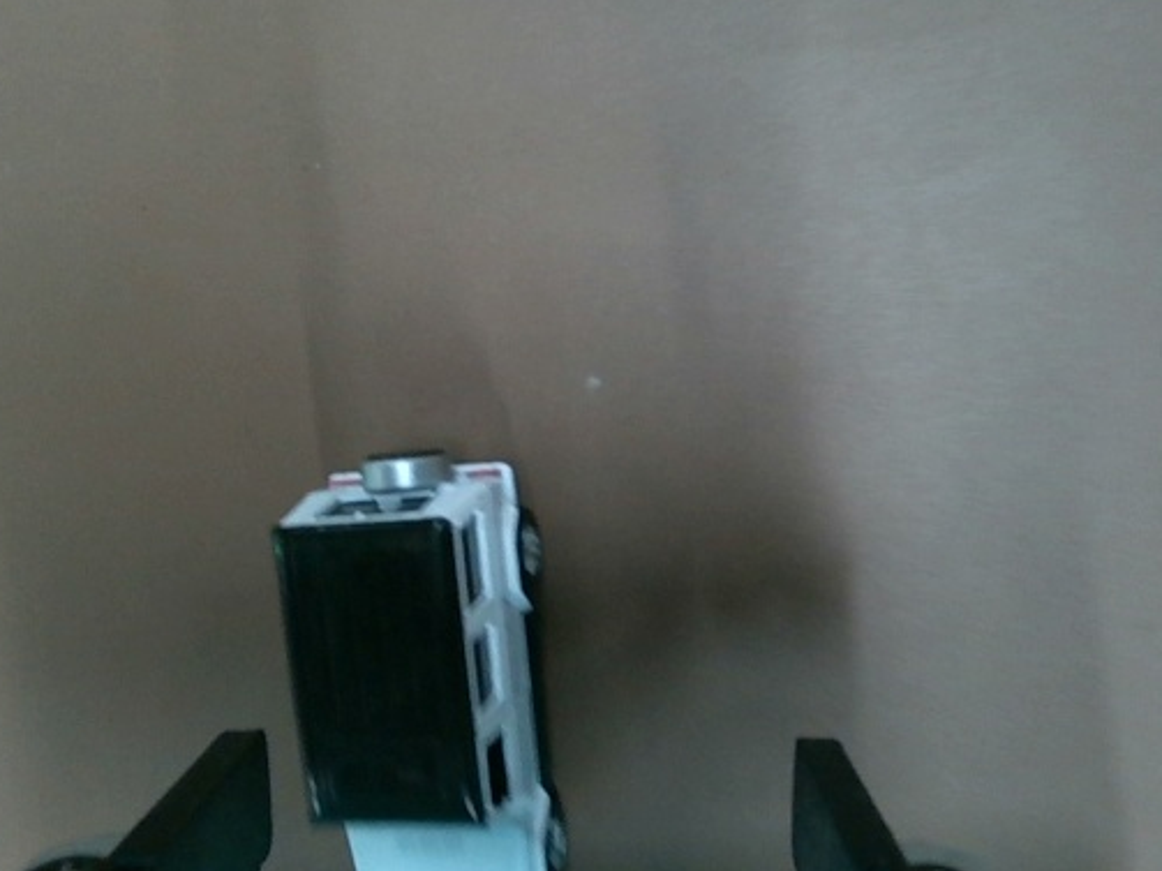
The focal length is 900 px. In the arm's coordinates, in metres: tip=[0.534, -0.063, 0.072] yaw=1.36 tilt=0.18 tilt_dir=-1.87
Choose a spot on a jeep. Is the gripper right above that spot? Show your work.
Jeep: at (428, 701)
Going straight down, the gripper lands at: (606, 630)
Gap right in the picture ≈ -0.029 m
Gap up in the picture ≈ 0.001 m
Picture right, in the arm's axes = (cos(yaw), sin(yaw)) = (cos(1.36), sin(1.36)) = (0.209, 0.978)
Picture up, in the arm's axes = (-sin(yaw), cos(yaw)) = (-0.978, 0.209)
Move = gap right × picture right + gap up × picture up = -0.029 × (0.209, 0.978) + 0.001 × (-0.978, 0.209) = (-0.007, -0.028) m
Goal = tip + move = (0.534, -0.063) + (-0.007, -0.028) = (0.527, -0.091) m
Distance to move = √((-0.007)² + (-0.028)²) = 0.029 m
Lined up (within 0.02 m)? 0.029 ≥ 0.02, so no
